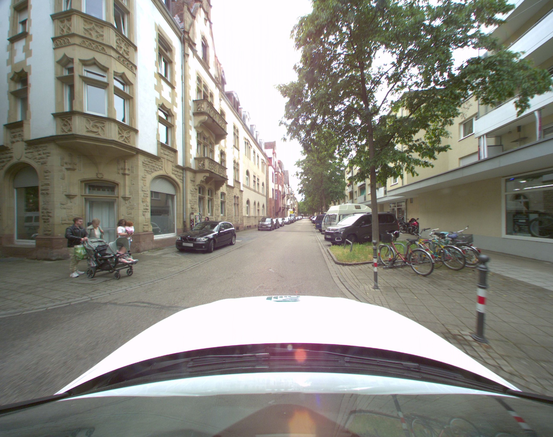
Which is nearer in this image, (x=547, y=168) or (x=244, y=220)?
(x=547, y=168)

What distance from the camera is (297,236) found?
59.3 ft

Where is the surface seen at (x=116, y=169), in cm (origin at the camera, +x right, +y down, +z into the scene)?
(-694, -200, 878)

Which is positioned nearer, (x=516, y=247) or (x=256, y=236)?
(x=516, y=247)

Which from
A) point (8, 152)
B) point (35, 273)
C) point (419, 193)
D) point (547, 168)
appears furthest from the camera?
point (419, 193)

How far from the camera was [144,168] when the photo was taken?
9549 mm

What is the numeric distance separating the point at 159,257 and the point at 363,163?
9.13 m

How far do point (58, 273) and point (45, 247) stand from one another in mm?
2929

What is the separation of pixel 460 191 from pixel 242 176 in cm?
1928

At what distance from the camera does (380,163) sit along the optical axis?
8273 millimetres

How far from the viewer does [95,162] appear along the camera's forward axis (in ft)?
27.5

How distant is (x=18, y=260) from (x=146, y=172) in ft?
18.2

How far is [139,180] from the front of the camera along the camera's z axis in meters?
9.33

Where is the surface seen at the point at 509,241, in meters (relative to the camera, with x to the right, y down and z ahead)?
(8.59, 0.88, 7.77)

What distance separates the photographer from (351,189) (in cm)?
3967

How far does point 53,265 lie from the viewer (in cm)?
699

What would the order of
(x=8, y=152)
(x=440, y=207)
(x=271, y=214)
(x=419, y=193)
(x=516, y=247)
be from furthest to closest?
(x=271, y=214) → (x=419, y=193) → (x=440, y=207) → (x=8, y=152) → (x=516, y=247)

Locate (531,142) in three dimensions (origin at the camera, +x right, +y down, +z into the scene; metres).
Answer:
(6.71, -1.97, 5.52)

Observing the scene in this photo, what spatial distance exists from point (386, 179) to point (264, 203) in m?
27.5

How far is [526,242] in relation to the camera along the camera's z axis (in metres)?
7.16

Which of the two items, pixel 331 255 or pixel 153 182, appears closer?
pixel 331 255

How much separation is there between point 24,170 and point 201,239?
7877 mm

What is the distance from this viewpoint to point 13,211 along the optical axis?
352 inches
